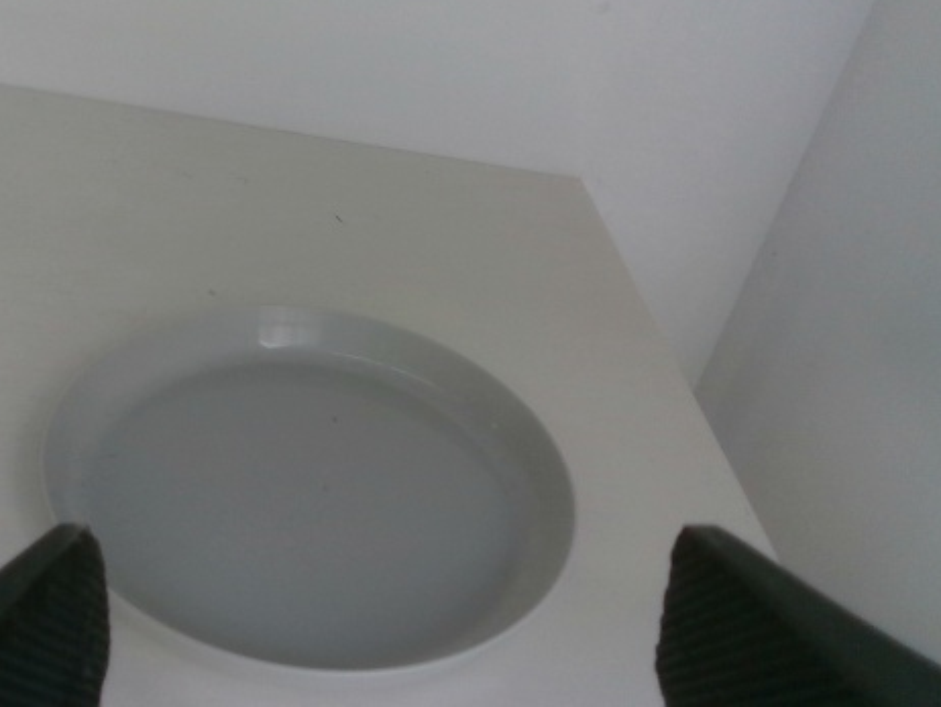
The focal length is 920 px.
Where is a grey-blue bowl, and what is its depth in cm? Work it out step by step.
Position in the image: (312, 492)
Opposite edges: (46, 444), (573, 532)
Size in the image = √((573 - 46)² + (532 - 444)²) = 534 px
Actual size ≈ 18.7 cm
Depth = focal length · actual size / size in the image = 920 · 18.7 / 534 = 32.2 cm
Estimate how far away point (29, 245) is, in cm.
45.0
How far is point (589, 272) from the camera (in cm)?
52.6
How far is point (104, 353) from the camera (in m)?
0.36
